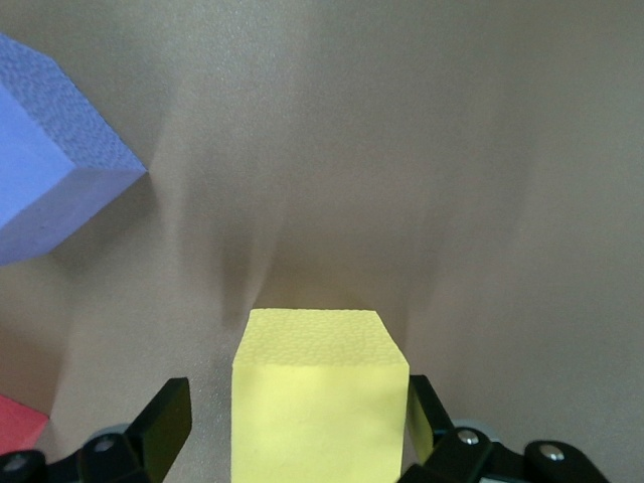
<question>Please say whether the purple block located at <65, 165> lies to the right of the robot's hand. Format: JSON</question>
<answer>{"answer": false}</answer>
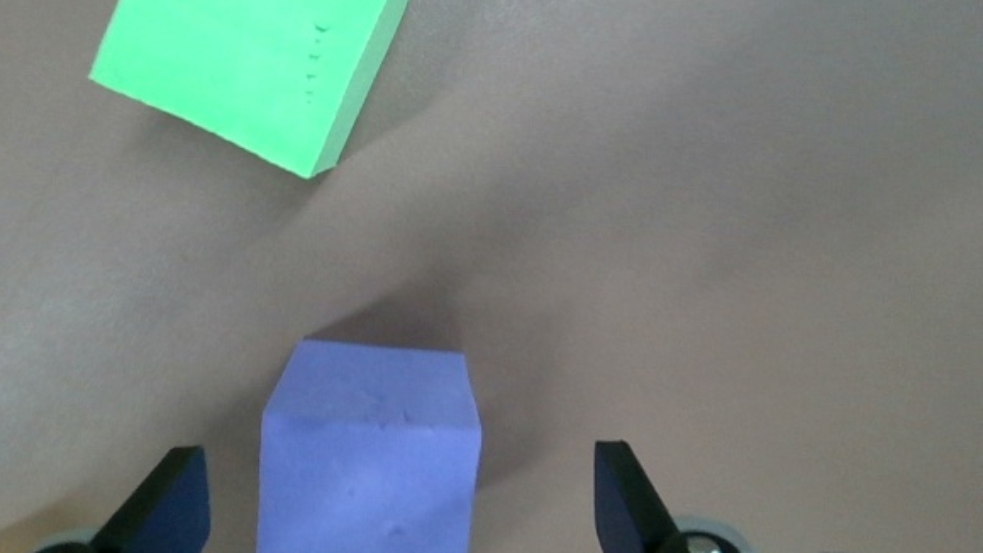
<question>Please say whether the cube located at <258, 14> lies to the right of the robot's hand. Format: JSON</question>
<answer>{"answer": false}</answer>
